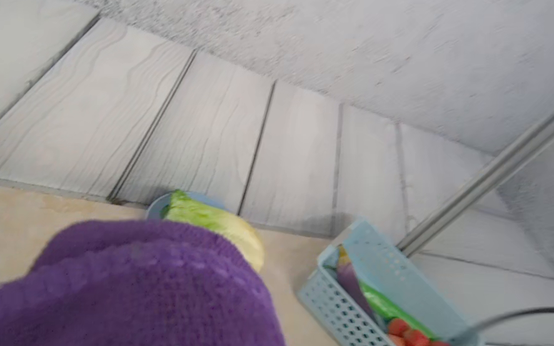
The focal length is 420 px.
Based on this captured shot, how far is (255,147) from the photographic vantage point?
687 millimetres

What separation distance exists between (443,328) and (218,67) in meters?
0.566

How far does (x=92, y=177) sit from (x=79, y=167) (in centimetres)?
2.5

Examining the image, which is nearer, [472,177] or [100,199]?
[100,199]

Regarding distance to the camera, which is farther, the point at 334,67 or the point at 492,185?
the point at 492,185

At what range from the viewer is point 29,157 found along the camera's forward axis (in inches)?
20.57

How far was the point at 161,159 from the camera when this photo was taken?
0.620 m

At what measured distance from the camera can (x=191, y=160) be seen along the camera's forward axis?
645 mm

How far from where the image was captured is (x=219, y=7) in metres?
0.529

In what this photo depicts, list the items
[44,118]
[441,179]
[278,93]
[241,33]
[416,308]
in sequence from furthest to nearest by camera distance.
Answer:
[441,179], [416,308], [278,93], [241,33], [44,118]

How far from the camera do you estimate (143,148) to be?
59.7cm

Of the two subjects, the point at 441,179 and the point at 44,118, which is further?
the point at 441,179

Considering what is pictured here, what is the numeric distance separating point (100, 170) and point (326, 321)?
0.411 metres

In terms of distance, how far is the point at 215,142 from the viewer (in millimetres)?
647

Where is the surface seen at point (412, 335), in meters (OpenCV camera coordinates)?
(0.218, 0.255, 0.722)

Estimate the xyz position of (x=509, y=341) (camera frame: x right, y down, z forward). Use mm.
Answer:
(390, 276, 777)

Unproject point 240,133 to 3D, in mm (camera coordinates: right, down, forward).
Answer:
(-60, -53, 659)

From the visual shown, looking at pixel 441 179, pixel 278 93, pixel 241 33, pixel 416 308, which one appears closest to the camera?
pixel 241 33

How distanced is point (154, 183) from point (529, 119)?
2.172 feet

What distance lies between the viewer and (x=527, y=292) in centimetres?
80.8

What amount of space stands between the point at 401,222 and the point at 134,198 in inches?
22.25

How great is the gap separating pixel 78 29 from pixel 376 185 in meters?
0.585

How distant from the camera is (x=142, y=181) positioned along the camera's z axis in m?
0.630
